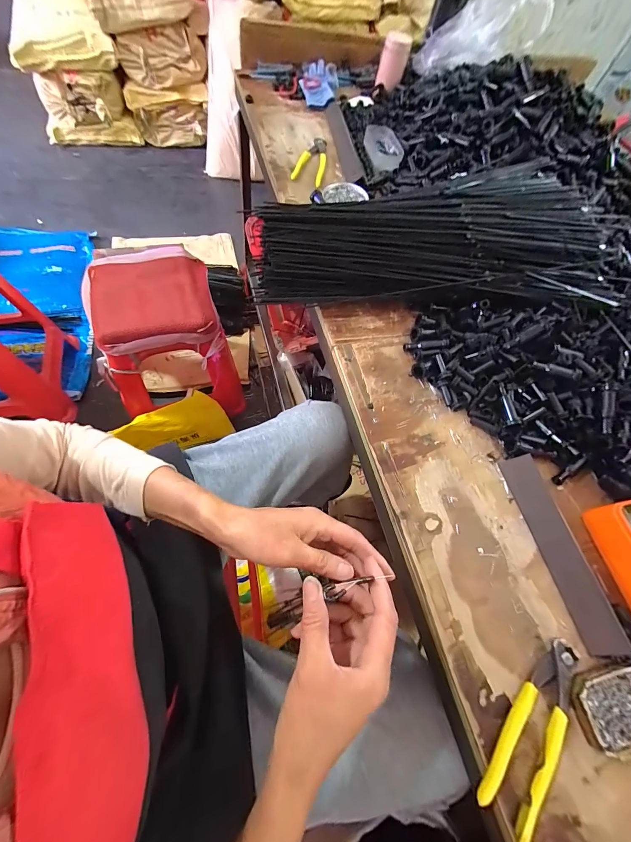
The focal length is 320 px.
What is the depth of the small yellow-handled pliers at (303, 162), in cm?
69.4
